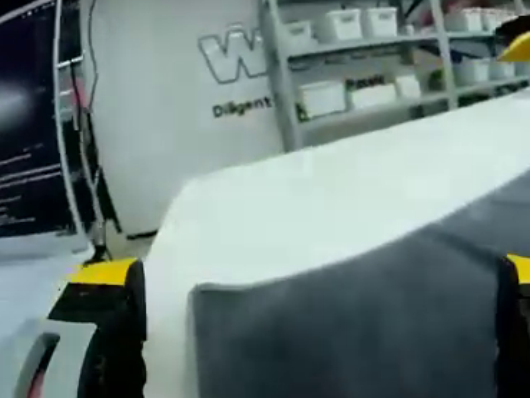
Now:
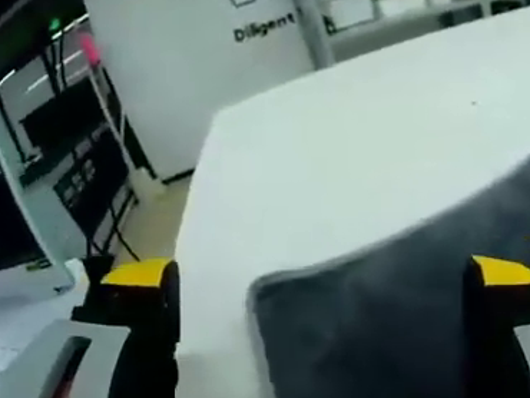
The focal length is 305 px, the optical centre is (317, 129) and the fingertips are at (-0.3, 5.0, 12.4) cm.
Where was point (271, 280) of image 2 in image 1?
[206, 288]
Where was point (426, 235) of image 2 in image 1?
[328, 275]
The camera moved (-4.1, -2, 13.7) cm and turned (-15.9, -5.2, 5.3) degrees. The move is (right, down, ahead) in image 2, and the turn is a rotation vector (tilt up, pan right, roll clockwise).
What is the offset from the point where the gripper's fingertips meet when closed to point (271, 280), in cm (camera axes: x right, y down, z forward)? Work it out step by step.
Match in image 1: (206, 288)
Lens distortion: too large to triangulate
Estimated depth: about 25.1 cm
Right of the camera: about -4.2 cm
Down from the camera: about 13.8 cm
Offset = (right, down, depth) - fingertips = (-4.2, 13.8, 25.1) - (-0.3, 5.0, 12.4) = (-3.9, 8.8, 12.7) cm
Between the fingers? no
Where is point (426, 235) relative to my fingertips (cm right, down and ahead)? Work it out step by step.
Match in image 1: (328, 275)
Lens distortion: too large to triangulate
Estimated depth: about 24.8 cm
Right of the camera: about 9.7 cm
Down from the camera: about 9.5 cm
Offset = (right, down, depth) - fingertips = (9.7, 9.5, 24.8) - (-0.3, 5.0, 12.4) = (10.0, 4.5, 12.4) cm
Between the fingers? no
